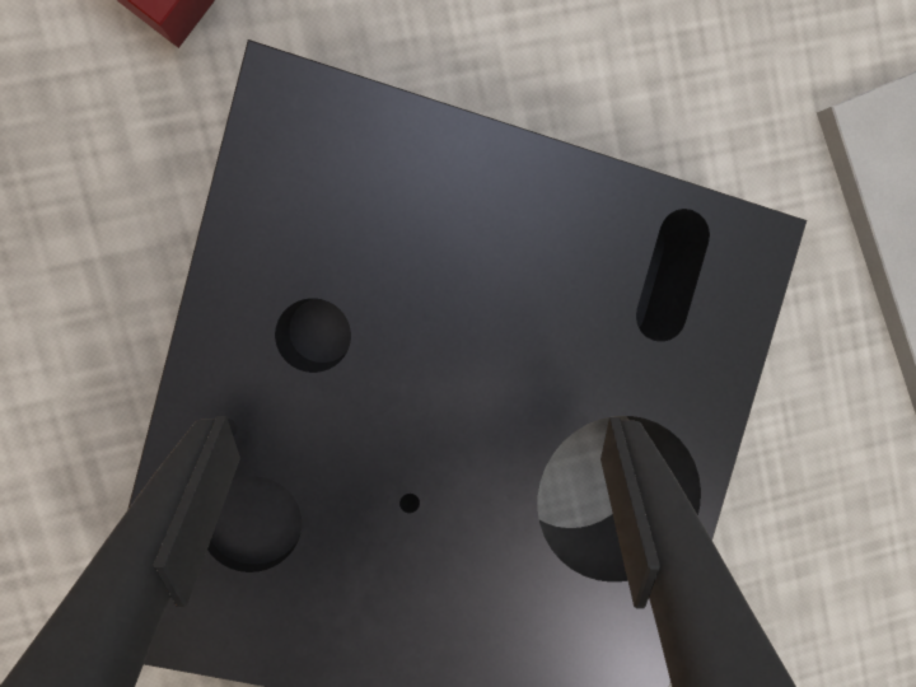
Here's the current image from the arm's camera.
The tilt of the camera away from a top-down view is 8 deg.
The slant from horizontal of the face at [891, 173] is 0 deg.
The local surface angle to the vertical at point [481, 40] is 90 deg.
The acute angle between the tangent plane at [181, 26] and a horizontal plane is 90 deg.
